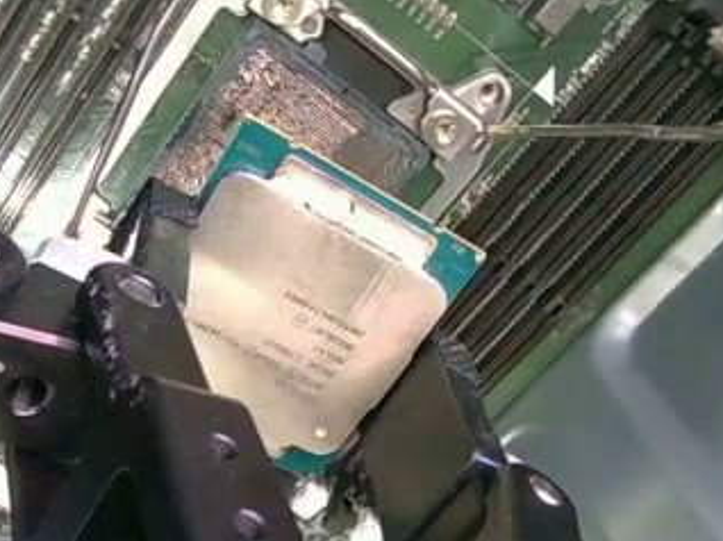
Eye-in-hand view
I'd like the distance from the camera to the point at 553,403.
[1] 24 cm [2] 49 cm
[1]

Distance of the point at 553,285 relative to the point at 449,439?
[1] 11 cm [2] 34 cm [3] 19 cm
[1]

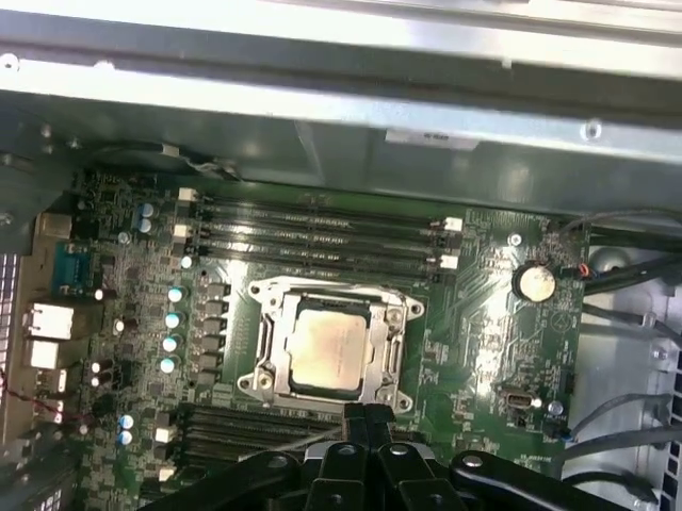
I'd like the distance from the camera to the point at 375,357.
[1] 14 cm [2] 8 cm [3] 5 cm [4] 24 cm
[4]

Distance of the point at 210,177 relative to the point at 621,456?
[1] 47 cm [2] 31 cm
[2]

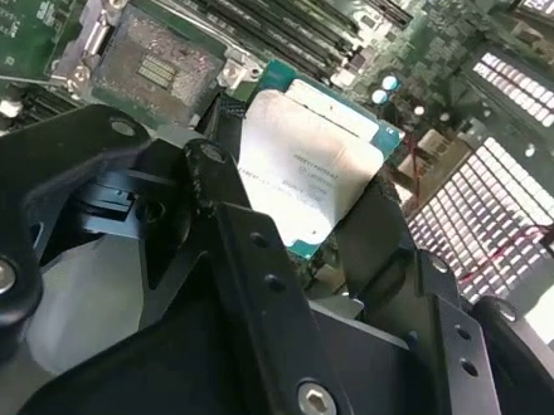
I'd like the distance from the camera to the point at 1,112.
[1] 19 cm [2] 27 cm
[2]

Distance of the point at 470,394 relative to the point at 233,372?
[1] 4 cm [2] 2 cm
[1]

